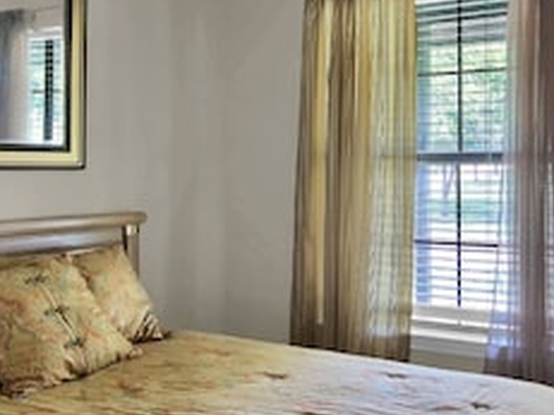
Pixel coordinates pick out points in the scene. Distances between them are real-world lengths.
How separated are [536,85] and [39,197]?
6.91ft

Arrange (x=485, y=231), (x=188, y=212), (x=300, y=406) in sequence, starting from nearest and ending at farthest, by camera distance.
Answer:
(x=300, y=406) → (x=485, y=231) → (x=188, y=212)

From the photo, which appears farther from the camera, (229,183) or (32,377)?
(229,183)

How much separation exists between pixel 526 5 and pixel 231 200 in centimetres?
186

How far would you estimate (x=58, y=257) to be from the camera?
2.95m

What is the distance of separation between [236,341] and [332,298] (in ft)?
2.33

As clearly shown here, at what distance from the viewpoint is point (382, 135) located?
136 inches

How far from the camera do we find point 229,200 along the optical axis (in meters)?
4.10

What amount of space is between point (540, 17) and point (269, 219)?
1710 mm

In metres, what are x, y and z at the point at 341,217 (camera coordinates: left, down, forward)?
(-0.32, 0.04, 3.57)

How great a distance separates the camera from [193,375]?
2600 millimetres

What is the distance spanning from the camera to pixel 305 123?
370cm

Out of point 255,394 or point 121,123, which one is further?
point 121,123

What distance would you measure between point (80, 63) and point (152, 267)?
1.04 m

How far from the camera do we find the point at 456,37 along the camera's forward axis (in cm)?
335

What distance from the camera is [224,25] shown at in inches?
161

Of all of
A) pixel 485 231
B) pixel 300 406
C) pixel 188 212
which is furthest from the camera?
pixel 188 212

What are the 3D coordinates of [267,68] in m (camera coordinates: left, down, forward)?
(0.04, -0.73, 3.92)

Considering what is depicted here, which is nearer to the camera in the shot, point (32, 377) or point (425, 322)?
point (32, 377)

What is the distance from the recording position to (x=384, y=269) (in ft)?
11.4

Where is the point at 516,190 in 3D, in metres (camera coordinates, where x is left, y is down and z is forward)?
(-1.01, -0.07, 3.05)

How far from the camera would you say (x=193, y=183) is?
3949 millimetres

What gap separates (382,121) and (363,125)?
10cm
